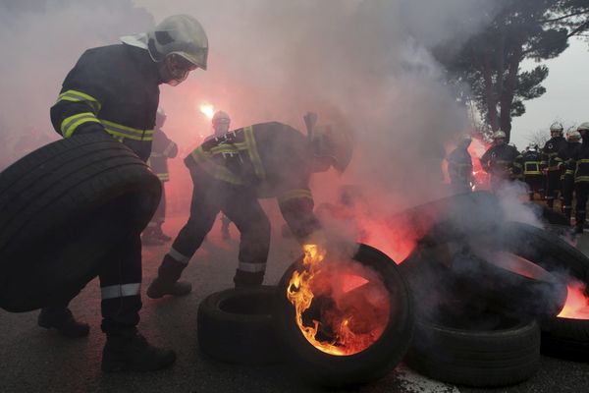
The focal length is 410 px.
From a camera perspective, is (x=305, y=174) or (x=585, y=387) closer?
(x=585, y=387)

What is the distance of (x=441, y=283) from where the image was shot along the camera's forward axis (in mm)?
2838

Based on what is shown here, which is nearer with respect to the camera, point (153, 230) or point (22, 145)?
point (153, 230)

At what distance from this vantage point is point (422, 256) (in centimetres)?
295

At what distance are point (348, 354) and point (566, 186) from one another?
28.1 ft

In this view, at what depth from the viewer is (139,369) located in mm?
2336

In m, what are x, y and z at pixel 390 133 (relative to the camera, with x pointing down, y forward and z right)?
(-0.64, 4.15, 0.97)

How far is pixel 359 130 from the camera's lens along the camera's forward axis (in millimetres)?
4074

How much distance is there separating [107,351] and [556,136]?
1170 cm

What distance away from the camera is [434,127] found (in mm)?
4258

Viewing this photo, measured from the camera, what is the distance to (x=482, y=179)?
15156 mm

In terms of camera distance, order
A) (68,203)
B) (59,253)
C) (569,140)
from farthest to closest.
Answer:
1. (569,140)
2. (59,253)
3. (68,203)

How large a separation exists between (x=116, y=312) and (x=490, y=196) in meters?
2.90

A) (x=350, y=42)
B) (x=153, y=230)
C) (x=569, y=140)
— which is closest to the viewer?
(x=350, y=42)

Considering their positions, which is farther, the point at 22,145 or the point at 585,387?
the point at 22,145

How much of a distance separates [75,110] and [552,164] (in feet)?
35.2

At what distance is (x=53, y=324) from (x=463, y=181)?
843 cm

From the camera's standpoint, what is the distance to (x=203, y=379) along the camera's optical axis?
2244 mm

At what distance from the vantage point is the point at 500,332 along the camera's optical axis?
221cm

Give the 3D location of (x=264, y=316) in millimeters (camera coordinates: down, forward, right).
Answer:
(705, 2398, -176)

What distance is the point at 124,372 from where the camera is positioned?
2.34m

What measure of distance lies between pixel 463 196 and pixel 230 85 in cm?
287

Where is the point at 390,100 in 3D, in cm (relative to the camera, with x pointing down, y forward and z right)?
(-95, 408, 95)
